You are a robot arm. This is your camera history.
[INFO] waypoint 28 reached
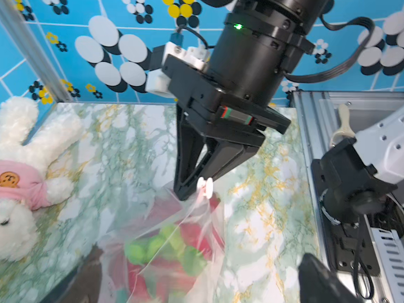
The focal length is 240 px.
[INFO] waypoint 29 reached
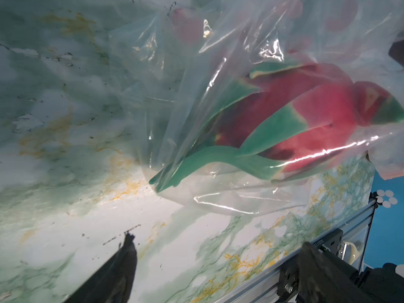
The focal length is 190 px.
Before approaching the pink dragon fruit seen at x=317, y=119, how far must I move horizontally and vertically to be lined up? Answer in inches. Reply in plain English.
Roughly 2.6 inches right and 1.8 inches up.
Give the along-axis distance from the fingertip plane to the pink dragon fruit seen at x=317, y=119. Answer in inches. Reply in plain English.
2.1 inches in the pointing direction.
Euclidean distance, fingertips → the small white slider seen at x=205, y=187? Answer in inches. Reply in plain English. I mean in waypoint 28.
About 4.0 inches.
